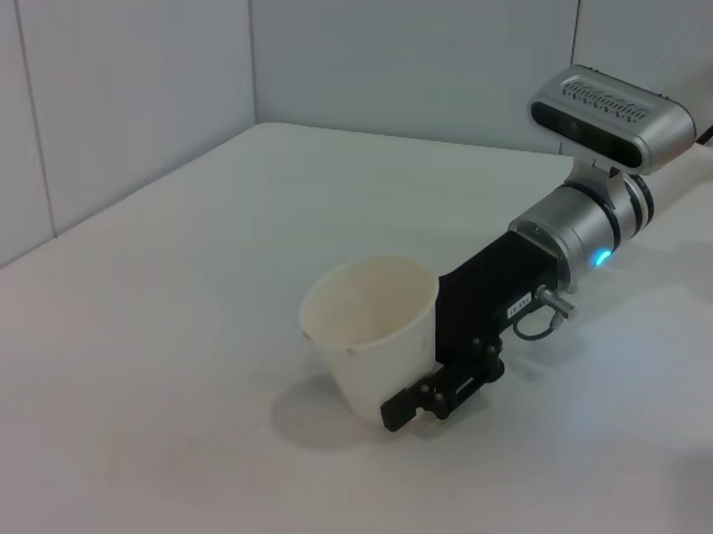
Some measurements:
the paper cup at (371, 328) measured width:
6.9cm.
